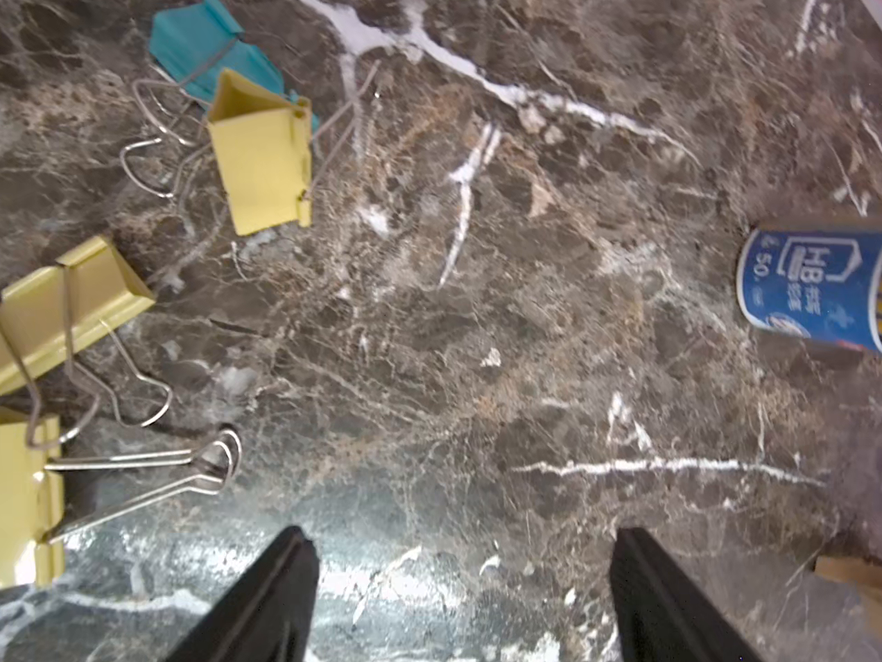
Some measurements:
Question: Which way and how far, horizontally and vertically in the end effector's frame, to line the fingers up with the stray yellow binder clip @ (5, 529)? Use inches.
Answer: To line the gripper up with the stray yellow binder clip @ (5, 529) in its own frame, it should move 5.6 in left and 1.5 in down.

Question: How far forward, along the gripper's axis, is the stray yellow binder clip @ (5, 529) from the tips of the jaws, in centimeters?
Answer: The stray yellow binder clip @ (5, 529) is 3.4 cm ahead.

